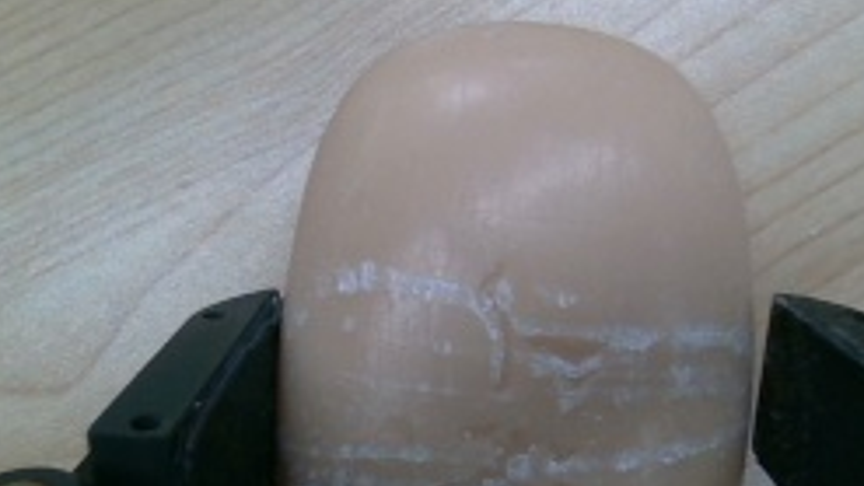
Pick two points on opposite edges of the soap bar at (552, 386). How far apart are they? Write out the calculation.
Physical size ≈ 4.9 cm
Opposite edges: (281, 386), (746, 386)
Size in pixels = 746 − 281 = 465 px
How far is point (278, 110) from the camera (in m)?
0.110
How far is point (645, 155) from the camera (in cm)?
7.6
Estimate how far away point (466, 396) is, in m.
0.072
